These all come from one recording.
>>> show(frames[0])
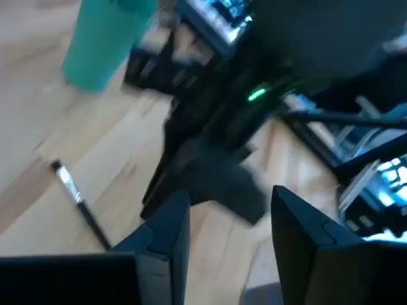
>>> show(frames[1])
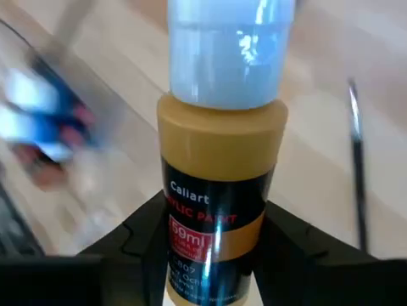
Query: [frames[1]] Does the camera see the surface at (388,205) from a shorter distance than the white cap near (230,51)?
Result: nope
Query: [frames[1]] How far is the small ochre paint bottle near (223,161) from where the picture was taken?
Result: Close to 6.5 centimeters.
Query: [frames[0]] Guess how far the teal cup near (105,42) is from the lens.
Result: Approximately 29.7 centimeters.
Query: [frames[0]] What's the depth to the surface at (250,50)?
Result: 17.9 centimeters, roughly.
